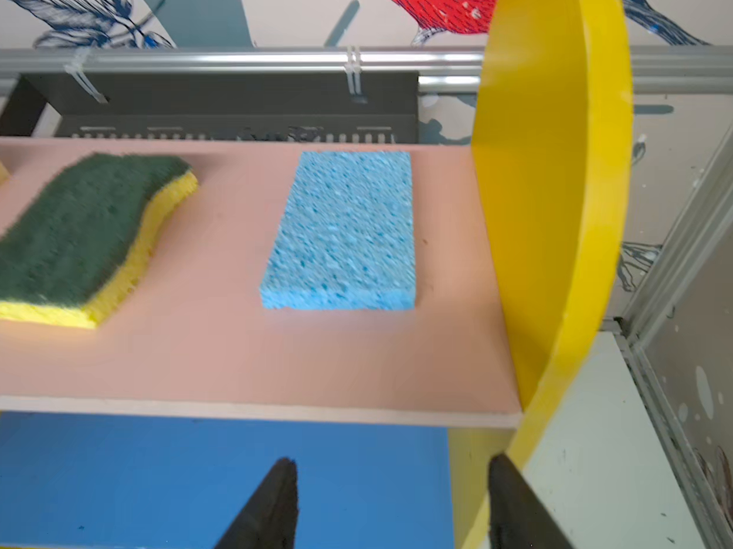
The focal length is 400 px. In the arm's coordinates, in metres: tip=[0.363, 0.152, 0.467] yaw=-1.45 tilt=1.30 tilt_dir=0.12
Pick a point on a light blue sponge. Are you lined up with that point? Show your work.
Light blue sponge: at (343, 258)
Where the gripper would land, going straight down: (390, 541)
Offset right in the image ≈ -0.023 m
Offset up in the image ≈ 0.109 m
Image right, in the arm's axes = (cos(yaw), sin(yaw)) = (cos(-1.45), sin(-1.45)) = (0.121, -0.993)
Image up, in the arm's axes = (-sin(yaw), cos(yaw)) = (0.993, 0.121)
Move = offset right · image right + offset up · image up = -0.023 · (0.121, -0.993) + 0.109 · (0.993, 0.121) = (0.105, 0.036) m
Goal = tip + move = (0.363, 0.152) + (0.105, 0.036) = (0.468, 0.188) m
Distance to move = √(0.105² + 0.036²) = 0.111 m
Lined up (within 0.02 m)? 0.111 ≥ 0.02, so no
